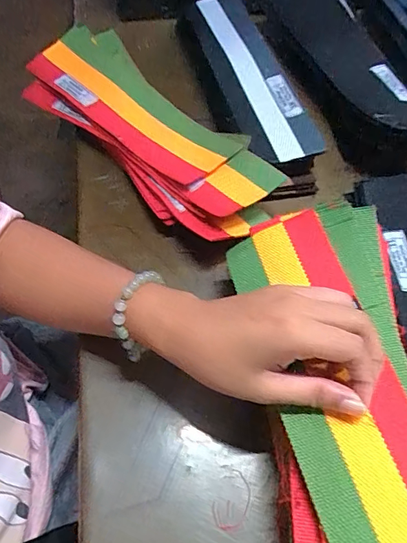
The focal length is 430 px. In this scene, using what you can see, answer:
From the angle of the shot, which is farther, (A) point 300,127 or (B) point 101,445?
(A) point 300,127

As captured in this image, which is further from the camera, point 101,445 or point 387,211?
point 387,211

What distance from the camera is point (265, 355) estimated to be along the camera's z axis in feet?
0.822

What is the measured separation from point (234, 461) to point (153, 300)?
0.133 metres

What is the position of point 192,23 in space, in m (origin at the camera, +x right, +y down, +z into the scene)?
(-0.014, -0.320, 0.561)

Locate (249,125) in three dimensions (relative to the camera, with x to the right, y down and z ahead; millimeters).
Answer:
(52, -163, 487)

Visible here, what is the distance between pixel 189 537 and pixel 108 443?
0.086m

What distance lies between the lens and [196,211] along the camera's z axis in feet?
1.303

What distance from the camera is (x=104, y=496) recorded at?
30.5 centimetres

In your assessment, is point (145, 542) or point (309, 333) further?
point (145, 542)

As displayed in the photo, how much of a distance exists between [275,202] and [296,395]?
0.228 meters

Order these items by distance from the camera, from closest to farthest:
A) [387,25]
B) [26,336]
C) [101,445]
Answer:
[101,445] < [26,336] < [387,25]

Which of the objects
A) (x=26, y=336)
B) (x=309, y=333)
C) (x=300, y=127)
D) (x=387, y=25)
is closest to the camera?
(x=309, y=333)

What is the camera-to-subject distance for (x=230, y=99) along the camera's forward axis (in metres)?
0.509

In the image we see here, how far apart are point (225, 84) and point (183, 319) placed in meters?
0.342

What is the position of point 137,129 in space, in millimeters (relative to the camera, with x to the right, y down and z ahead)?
(-70, -150, 461)

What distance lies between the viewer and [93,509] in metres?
0.301

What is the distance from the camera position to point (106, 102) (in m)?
0.484

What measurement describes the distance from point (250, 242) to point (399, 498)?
19.7 cm

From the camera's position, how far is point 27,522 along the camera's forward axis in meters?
0.366

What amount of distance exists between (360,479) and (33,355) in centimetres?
38.0

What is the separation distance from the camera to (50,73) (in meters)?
0.512

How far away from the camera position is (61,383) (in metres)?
0.488
